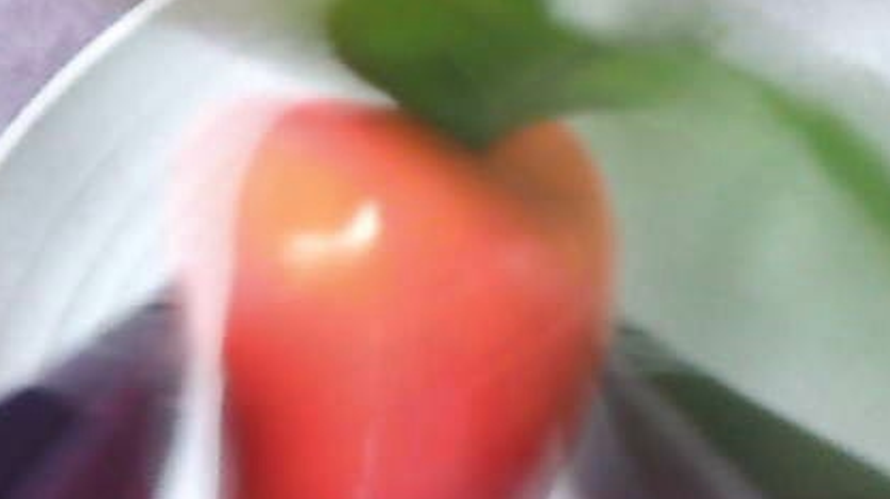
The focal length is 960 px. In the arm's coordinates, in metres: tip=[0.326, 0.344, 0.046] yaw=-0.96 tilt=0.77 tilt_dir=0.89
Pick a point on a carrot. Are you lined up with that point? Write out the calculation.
Carrot: at (395, 308)
Where the gripper would land, going straight down: (368, 297)
Error right in the picture ≈ 0.010 m
Error up in the picture ≈ -0.006 m
Picture right, in the arm's axes = (cos(yaw), sin(yaw)) = (cos(-0.96), sin(-0.96)) = (0.574, -0.819)
Picture up, in the arm's axes = (-sin(yaw), cos(yaw)) = (0.819, 0.574)
Move = error right * picture right + error up * picture up = 0.010 * (0.574, -0.819) + (-0.006) * (0.819, 0.574) = (0.001, -0.012) m
New position = tip + move = (0.326, 0.344) + (0.001, -0.012) = (0.327, 0.332) m
Length of the move = sqrt(0.001^2 + (-0.012)^2) = 0.012 m
Lined up (within 0.02 m)? 0.012 < 0.02, so yes
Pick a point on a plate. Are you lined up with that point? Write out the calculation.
Plate: at (30, 220)
Where the gripper would land, going straight down: (368, 297)
Error right in the picture ≈ -0.076 m
Error up in the picture ≈ 0.023 m
Picture right, in the arm's axes = (cos(yaw), sin(yaw)) = (cos(-0.96), sin(-0.96)) = (0.574, -0.819)
Picture up, in the arm's axes = (-sin(yaw), cos(yaw)) = (0.819, 0.574)
Move = error right * picture right + error up * picture up = -0.076 * (0.574, -0.819) + 0.023 * (0.819, 0.574) = (-0.025, 0.075) m
New position = tip + move = (0.326, 0.344) + (-0.025, 0.075) = (0.301, 0.419) m
Length of the move = sqrt((-0.025)^2 + 0.075^2) = 0.079 m
Lined up (within 0.02 m)? 0.079 >= 0.02, so no
